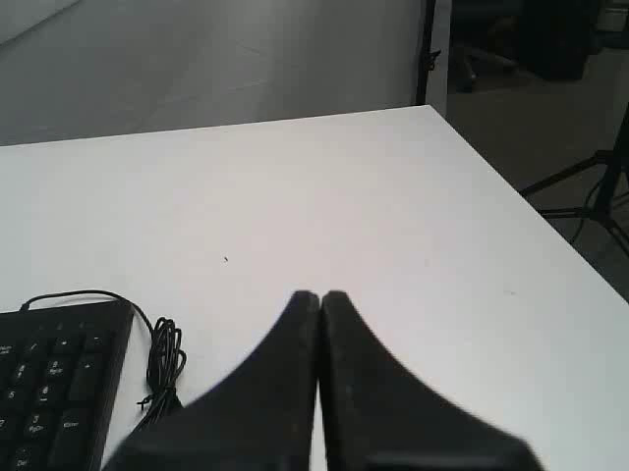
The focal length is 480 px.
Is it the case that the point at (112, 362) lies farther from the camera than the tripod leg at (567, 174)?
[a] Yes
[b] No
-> b
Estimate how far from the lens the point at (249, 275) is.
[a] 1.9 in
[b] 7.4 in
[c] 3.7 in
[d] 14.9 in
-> d
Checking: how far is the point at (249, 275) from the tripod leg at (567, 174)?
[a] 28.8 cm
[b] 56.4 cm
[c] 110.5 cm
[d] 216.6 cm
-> c
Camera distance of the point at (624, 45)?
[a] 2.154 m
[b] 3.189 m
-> b
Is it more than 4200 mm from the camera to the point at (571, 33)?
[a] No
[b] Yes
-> a
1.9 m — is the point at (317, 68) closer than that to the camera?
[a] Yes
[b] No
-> a
